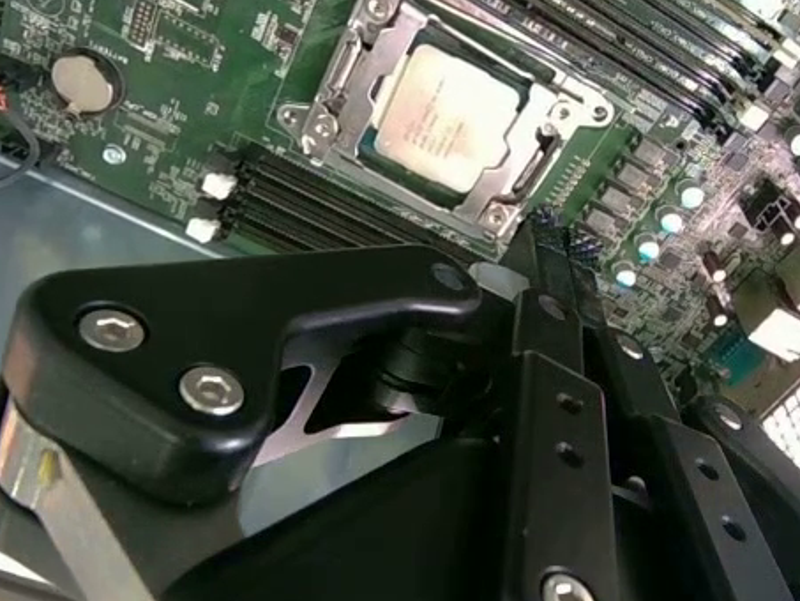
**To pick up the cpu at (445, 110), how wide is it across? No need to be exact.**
4 centimetres

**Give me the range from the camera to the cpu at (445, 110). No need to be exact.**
24 centimetres

